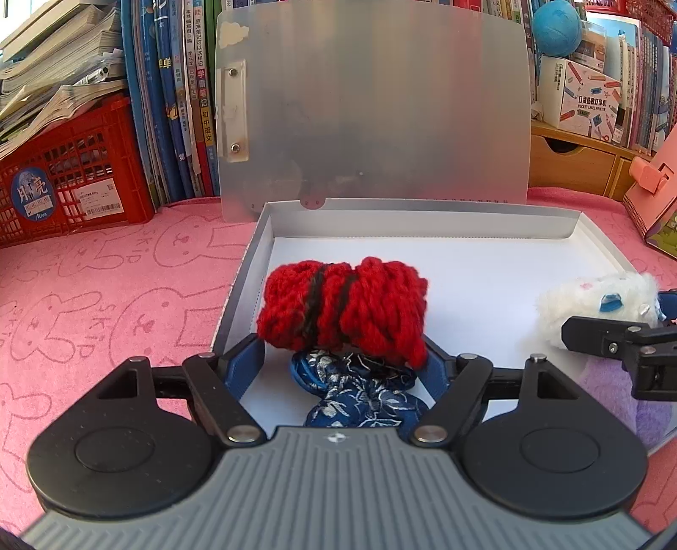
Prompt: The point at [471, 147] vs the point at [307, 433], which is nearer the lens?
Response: The point at [307, 433].

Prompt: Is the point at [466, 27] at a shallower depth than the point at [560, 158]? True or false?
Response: True.

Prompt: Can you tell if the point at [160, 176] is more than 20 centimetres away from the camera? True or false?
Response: True.

